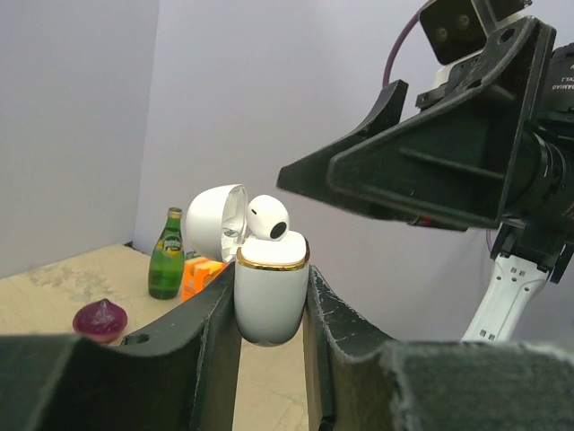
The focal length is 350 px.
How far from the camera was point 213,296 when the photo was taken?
10.3 centimetres

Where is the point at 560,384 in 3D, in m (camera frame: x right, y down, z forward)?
(0.025, 0.015, 0.032)

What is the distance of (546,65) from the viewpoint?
0.16 meters

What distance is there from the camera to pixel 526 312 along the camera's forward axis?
0.65 meters

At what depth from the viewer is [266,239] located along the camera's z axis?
125 mm

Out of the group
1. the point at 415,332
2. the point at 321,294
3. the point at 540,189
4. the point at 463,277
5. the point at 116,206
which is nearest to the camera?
the point at 321,294

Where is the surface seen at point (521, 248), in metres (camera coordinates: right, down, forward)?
(0.321, 0.042, 0.485)

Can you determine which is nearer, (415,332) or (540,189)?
(540,189)

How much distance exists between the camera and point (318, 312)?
93 millimetres

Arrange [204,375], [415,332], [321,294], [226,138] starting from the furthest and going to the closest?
1. [226,138]
2. [415,332]
3. [321,294]
4. [204,375]

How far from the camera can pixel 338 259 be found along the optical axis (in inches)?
29.70

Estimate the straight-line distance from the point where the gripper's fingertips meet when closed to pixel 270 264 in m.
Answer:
0.04

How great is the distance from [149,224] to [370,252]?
586mm

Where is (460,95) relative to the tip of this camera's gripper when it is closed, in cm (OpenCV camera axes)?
(8.2, -7.9, 0.5)

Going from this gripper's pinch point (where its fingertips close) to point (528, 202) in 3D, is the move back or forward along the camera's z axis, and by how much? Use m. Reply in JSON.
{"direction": "forward", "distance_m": 0.063}

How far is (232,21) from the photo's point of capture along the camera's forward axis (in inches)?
29.46

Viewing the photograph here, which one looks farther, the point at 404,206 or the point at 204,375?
the point at 404,206

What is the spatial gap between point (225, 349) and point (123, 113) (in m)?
0.85

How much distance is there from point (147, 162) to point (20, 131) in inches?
12.07

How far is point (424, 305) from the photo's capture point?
2.319 ft

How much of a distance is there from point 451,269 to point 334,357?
27.08 inches

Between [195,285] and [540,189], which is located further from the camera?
[195,285]

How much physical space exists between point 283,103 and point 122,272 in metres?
0.51

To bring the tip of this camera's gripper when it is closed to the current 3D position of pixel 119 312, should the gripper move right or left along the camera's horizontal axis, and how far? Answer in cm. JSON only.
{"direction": "left", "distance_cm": 27.5}

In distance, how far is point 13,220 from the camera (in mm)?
645

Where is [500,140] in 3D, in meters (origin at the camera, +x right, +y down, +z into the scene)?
(0.094, -0.035, 0.157)

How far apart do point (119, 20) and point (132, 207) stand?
43.8 centimetres
